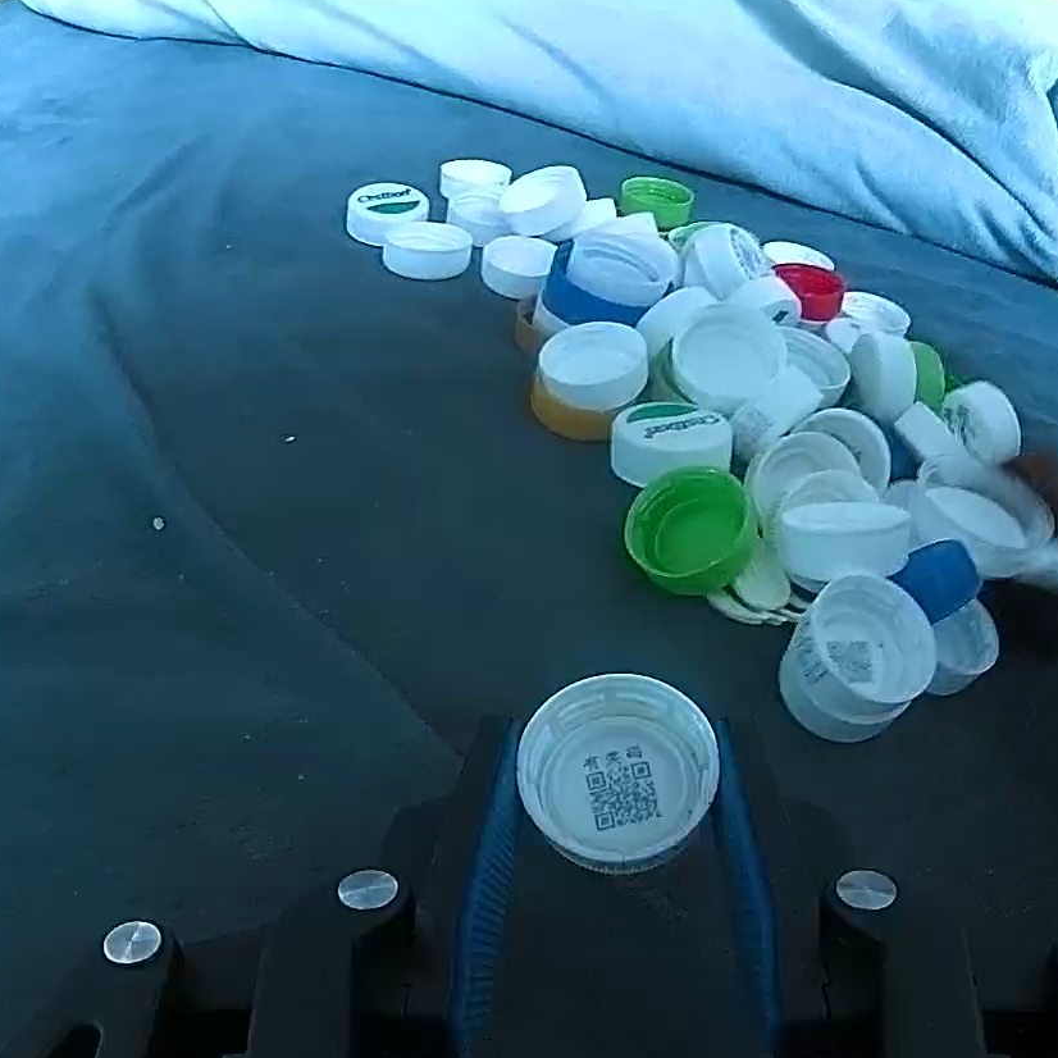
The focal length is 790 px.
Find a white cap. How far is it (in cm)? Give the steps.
Pixel: (616, 766)
Endpoints: (544, 836), (693, 703)
Apparent span = sqrt((693 - 544)^2 + (836 - 703)^2) = 200 px
Physical span: about 2.9 cm
Depth = focal length * physical span / apparent span = 790 * 2.9 / 200 = 11.5 cm
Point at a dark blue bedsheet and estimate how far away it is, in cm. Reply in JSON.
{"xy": [54, 536], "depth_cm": 15.0}
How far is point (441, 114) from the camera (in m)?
0.355
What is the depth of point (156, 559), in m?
0.153
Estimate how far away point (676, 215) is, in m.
0.279
